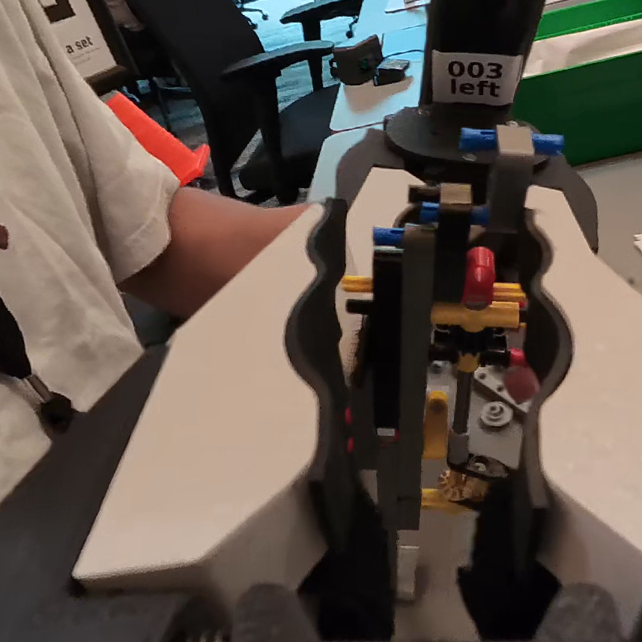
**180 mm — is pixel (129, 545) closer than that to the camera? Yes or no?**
yes

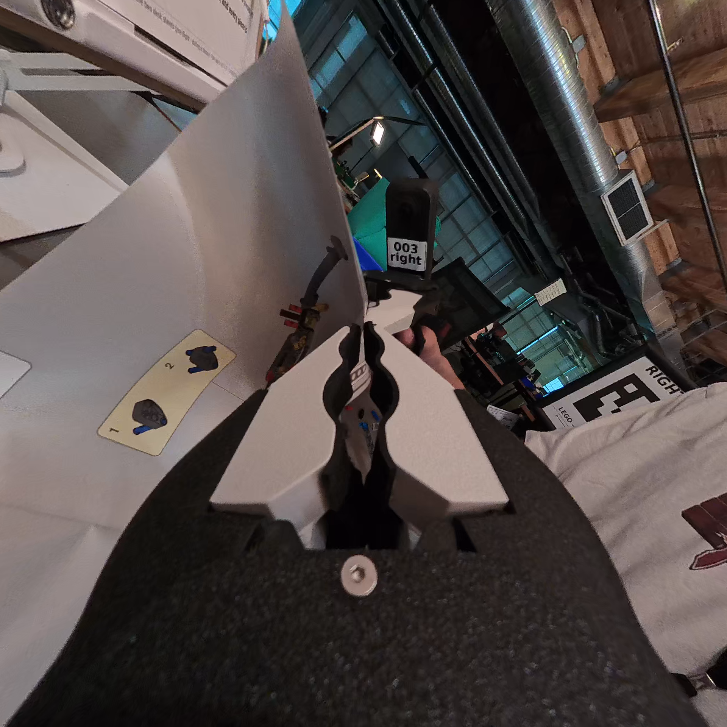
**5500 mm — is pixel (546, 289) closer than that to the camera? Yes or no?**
yes

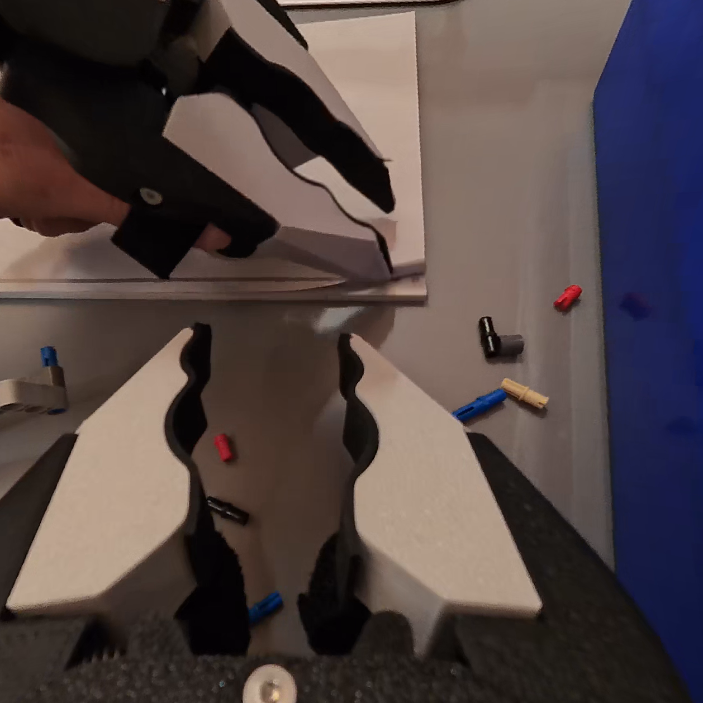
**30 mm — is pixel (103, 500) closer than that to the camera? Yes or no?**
no

